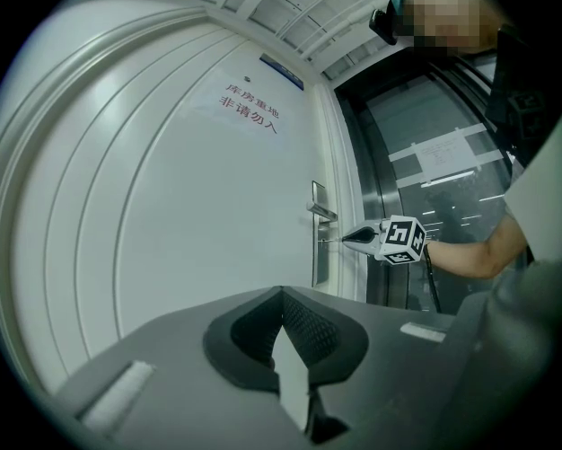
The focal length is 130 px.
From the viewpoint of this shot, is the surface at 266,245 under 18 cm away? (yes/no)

no

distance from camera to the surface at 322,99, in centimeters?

59.9

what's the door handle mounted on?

It's on a metal plate near the right edge of the white door.

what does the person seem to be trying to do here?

Looks like they're using a hand-held gripper to work the lock on the white door, probably to unlock or open it.

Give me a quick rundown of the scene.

A wide-angle view of a closed white door with red Chinese lettering on it and a silver handle on its right side. A person on the right, face pixelated, has an arm out toward a gripper with a black-and-white marker cube, which is up by the lock area. To the right of the door there's dark glass with a sheet of paper taped to it, and the camera's own dark gripper jaws are at the bottom.

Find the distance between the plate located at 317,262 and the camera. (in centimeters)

38.3

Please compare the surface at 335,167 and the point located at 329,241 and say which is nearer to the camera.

point located at 329,241

